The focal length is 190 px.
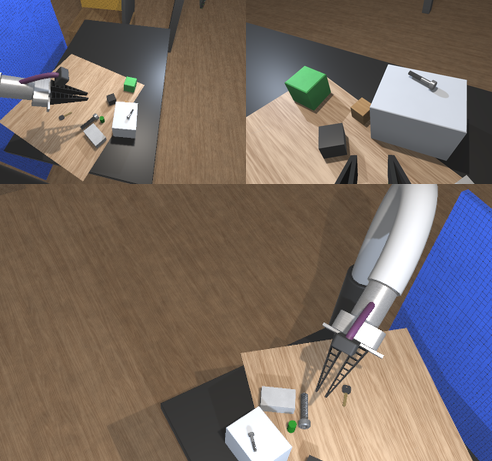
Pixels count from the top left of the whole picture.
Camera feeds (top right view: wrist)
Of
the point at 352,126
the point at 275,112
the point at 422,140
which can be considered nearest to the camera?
the point at 422,140

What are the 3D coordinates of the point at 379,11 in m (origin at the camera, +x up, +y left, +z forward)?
(1.037, -0.131, 2.396)

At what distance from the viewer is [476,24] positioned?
2.114 metres

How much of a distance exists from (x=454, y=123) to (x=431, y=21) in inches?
89.08

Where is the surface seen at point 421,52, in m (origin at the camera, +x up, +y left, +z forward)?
(0.384, -0.510, 1.804)

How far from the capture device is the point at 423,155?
24.7 centimetres

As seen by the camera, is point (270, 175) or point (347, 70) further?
point (347, 70)

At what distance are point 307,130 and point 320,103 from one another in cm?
5.2

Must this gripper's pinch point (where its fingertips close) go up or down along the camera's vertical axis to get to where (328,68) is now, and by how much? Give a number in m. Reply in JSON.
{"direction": "up", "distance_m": 0.087}

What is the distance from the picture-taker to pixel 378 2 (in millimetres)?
2570

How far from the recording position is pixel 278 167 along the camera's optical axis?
0.242 metres

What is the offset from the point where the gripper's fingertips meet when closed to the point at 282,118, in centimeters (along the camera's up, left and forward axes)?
(-0.3, 13.7, 19.1)

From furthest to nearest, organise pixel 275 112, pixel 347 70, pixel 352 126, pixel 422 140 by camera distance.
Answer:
1. pixel 347 70
2. pixel 275 112
3. pixel 352 126
4. pixel 422 140

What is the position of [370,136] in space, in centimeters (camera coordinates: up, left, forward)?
(-6.5, -0.2, 26.7)

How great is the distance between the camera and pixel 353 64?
0.377 m

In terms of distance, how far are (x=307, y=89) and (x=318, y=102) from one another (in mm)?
38

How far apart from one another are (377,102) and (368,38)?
6.120 ft

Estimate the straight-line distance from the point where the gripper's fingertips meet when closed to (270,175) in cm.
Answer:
19.6

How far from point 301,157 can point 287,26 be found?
2.290 m

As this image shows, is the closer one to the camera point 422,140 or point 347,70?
point 422,140

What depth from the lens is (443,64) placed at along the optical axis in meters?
1.680

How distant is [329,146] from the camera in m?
0.226

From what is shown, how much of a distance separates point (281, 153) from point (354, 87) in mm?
154

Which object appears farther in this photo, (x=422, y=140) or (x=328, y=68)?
(x=328, y=68)

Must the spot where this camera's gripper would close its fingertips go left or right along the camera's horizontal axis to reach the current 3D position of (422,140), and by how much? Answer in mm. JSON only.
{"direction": "right", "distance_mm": 62}

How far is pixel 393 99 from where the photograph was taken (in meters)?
0.217

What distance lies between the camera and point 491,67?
5.367 ft
